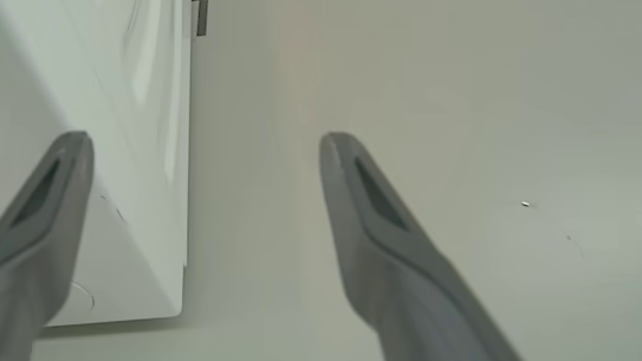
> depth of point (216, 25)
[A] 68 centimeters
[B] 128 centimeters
A
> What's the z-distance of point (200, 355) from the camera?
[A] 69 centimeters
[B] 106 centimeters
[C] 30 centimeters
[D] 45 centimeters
D
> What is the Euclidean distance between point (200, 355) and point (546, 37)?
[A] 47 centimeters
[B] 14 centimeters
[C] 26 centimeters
A
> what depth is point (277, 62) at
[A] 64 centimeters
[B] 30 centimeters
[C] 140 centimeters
A
